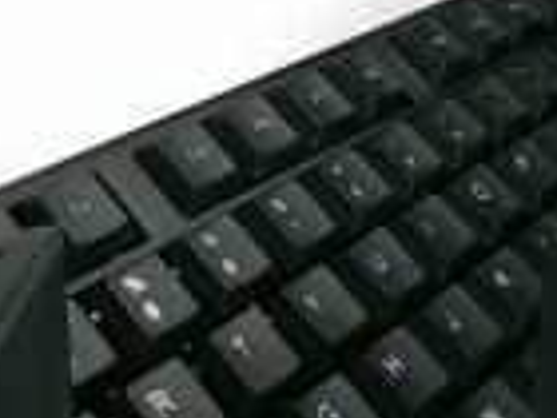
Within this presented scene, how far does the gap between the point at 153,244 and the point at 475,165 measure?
0.293 ft

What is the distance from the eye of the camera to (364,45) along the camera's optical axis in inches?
8.99

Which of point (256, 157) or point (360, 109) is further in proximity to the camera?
point (360, 109)

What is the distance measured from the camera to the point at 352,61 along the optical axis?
8.49 inches

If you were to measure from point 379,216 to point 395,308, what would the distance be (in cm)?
2.5

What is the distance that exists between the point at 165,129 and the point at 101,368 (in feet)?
0.199

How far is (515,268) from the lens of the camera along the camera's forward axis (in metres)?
0.191

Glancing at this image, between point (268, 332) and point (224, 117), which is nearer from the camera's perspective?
point (268, 332)

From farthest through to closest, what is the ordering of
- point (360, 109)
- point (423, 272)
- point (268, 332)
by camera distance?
point (360, 109) > point (423, 272) > point (268, 332)

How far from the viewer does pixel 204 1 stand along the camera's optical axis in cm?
25.1

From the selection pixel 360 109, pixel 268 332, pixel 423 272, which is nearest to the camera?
pixel 268 332

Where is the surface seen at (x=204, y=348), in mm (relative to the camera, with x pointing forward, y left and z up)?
(155, 13, -25)

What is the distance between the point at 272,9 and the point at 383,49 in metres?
0.046

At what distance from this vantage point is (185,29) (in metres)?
0.241

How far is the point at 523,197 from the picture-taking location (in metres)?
0.209

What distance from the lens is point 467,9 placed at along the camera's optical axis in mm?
248

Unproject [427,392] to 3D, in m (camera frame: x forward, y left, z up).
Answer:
(0.163, -0.028, -0.035)

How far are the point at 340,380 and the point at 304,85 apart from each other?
75 mm

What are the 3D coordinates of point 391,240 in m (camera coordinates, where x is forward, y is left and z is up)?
(0.184, -0.024, -0.007)

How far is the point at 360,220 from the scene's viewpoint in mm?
185

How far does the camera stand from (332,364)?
0.164 m

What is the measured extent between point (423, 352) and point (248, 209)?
0.148ft
